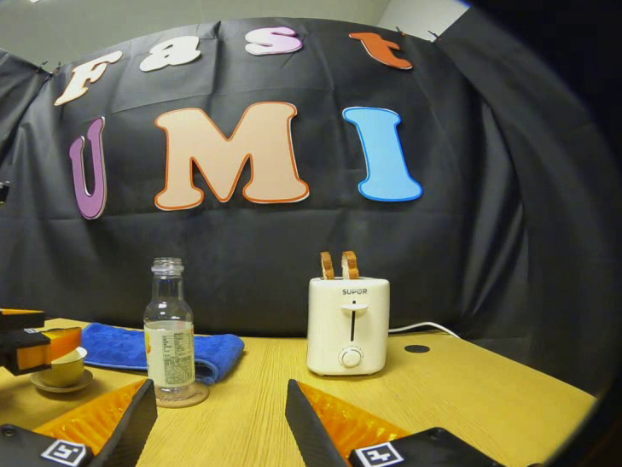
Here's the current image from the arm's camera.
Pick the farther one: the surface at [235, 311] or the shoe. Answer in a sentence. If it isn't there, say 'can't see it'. can't see it
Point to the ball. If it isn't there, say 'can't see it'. can't see it
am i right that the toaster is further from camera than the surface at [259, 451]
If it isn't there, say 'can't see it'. Yes.
